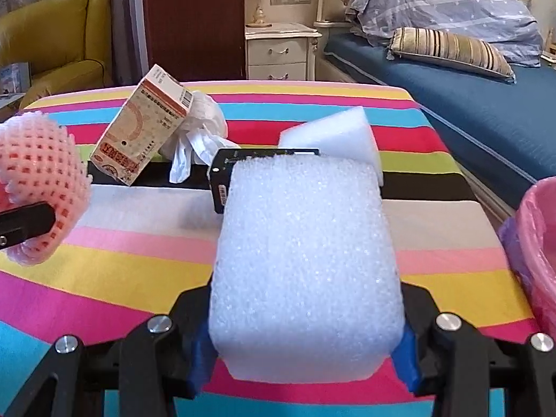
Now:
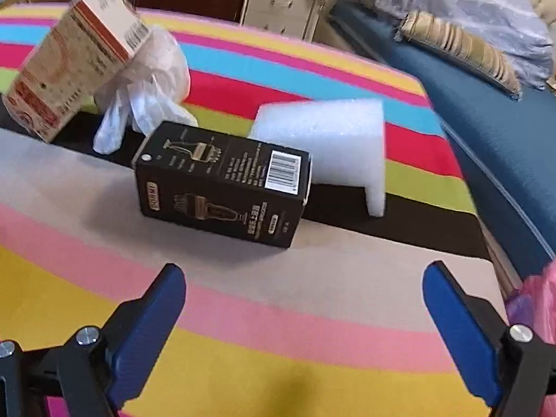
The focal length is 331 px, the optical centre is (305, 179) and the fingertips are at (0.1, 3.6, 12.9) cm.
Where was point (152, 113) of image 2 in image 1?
[209, 148]
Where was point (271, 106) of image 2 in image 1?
[289, 130]
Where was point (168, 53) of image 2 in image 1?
[209, 108]
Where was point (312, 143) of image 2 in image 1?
[321, 145]
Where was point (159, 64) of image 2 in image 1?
[205, 116]
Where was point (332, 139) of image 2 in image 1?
[336, 145]
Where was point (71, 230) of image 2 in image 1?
[169, 232]
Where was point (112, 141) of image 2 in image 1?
[183, 172]
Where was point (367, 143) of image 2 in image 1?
[361, 142]
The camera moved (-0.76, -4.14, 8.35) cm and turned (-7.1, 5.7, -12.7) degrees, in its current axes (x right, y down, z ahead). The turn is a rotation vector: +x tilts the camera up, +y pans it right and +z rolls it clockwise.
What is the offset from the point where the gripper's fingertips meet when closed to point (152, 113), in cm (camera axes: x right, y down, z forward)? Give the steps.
In image 1: (209, 148)
Lens distortion: too large to triangulate
Depth by eye: about 17.1 cm
Right of the camera: about -8.7 cm
Down from the camera: about -3.8 cm
From the fingertips = (right, down, depth) - fingertips = (-8.7, -3.8, 17.1) - (0.1, 3.6, 12.9) = (-8.8, -7.4, 4.2) cm
Between the fingers? no
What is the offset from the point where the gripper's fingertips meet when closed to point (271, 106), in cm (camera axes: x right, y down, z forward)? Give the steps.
In image 1: (289, 130)
Lens distortion: small
Without the rotation = (289, 130) rotated by (7.1, -5.7, 12.7) degrees = (271, 81)
Shift in y = 81 - 106 = -25 px
Pixels from centre = 81 - 179 = -98 px
Depth = (focal length * move down - pixels from centre * move ahead) / shift = (331 * (-4.14) - (-98) * 8.35) / (-25) = (-1370.34 - (-818.3)) / (-25) = -552.04 / (-25) = 22.1 cm
Right of the camera = (x - centre x) * depth / focal length = (271 - 305) * 22.1 / 331 = -2.3 cm
Down from the camera = (y - centre y) * depth / focal length = (106 - 179) * 22.1 / 331 = -4.9 cm
From the fingertips = (right, down, depth) - fingertips = (-2.3, -4.9, 22.1) - (0.1, 3.6, 12.9) = (-2.4, -8.5, 9.2) cm
Between the fingers? no
